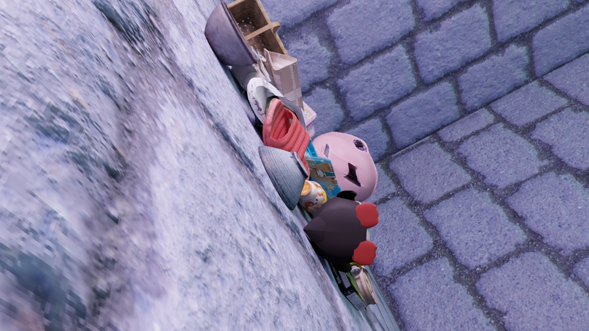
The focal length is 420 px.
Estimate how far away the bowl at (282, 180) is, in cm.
79.2
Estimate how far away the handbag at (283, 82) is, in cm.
109.5
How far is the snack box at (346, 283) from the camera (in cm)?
94.0
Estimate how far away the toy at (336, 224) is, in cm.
87.6
